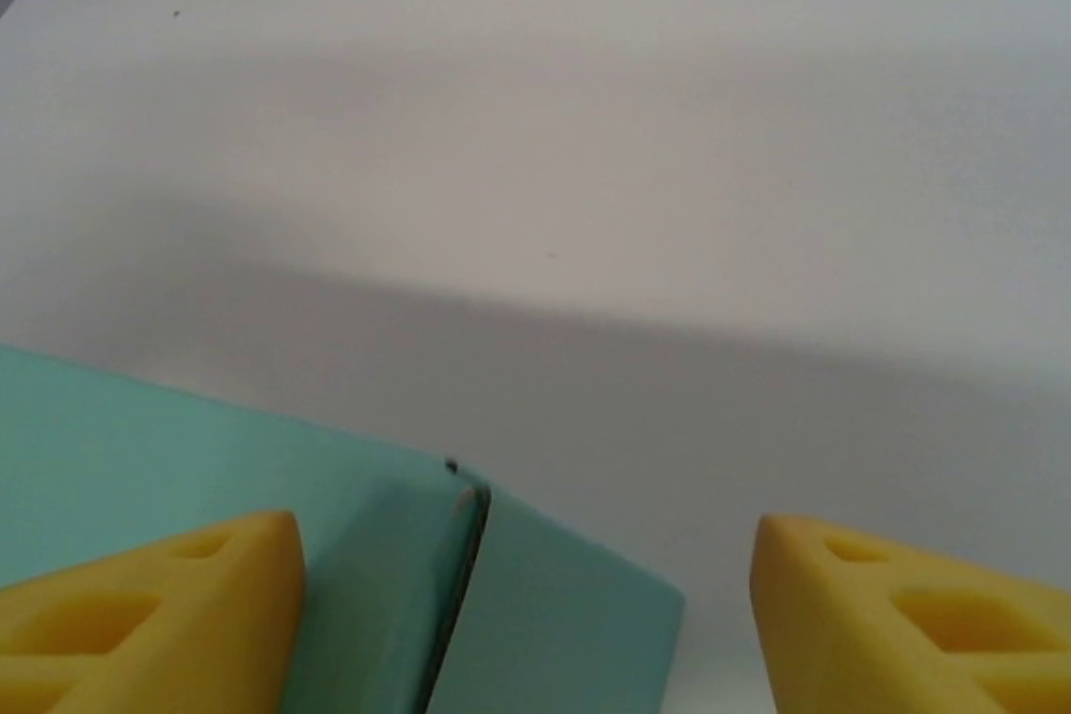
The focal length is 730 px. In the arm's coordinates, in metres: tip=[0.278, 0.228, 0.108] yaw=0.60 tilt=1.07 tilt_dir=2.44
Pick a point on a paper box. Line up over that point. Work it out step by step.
Paper box: at (152, 453)
Spot straight below the gripper: (714, 614)
Gap right in the image ≈ -0.066 m
Gap up in the image ≈ 0.017 m
Image right, in the arm's axes = (cos(yaw), sin(yaw)) = (cos(0.60), sin(0.60)) = (0.825, 0.565)
Image up, in the arm's axes = (-sin(yaw), cos(yaw)) = (-0.565, 0.825)
Move = gap right × image right + gap up × image up = -0.066 × (0.825, 0.565) + 0.017 × (-0.565, 0.825) = (-0.064, -0.023) m
Goal = tip + move = (0.278, 0.228) + (-0.064, -0.023) = (0.214, 0.205) m
Distance to move = √((-0.064)² + (-0.023)²) = 0.068 m
Lined up before moving (within 0.02 m)? 0.068 ≥ 0.02, so no
